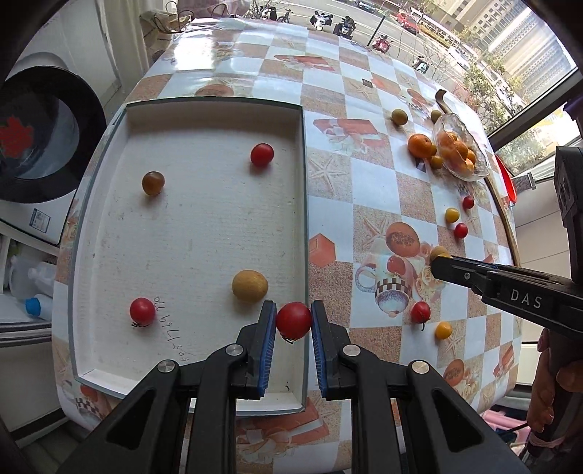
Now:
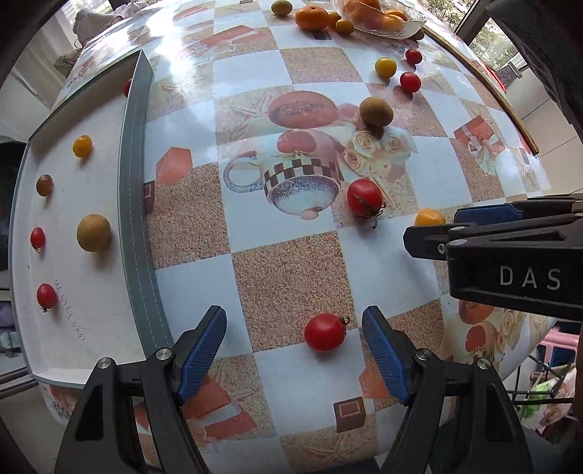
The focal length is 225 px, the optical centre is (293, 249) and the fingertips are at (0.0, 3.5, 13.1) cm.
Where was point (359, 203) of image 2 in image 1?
[420, 316]
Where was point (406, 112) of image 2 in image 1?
[451, 253]
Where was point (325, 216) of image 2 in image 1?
[399, 317]
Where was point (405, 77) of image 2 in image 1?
[460, 227]
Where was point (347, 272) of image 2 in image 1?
[400, 350]
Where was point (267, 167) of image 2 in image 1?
[379, 278]
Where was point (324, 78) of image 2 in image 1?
[417, 215]
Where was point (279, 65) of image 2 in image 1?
[395, 190]
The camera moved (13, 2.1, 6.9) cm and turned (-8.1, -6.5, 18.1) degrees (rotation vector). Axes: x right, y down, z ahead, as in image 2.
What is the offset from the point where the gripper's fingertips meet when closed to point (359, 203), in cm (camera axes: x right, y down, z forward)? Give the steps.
Match in image 1: (420, 316)
Lens distortion: too large to triangulate
Estimated depth ~ 12.1 cm
Right of the camera ~ 3.7 cm
Down from the camera ~ -2.6 cm
Offset = (right, down, depth) - fingertips = (3.7, -2.6, 12.1) - (0.0, 3.5, 13.1) = (3.7, -6.1, -1.0) cm
Between the fingers? no
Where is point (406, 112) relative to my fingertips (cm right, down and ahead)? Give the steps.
Match in image 1: (451, 253)
Lens distortion: too large to triangulate
Estimated depth ~ 15.3 cm
Right of the camera ~ 9.9 cm
Down from the camera ~ -12.0 cm
Offset = (right, down, depth) - fingertips = (9.9, -12.0, 15.3) - (0.0, 3.5, 13.1) = (9.9, -15.5, 2.2) cm
Between the fingers? no
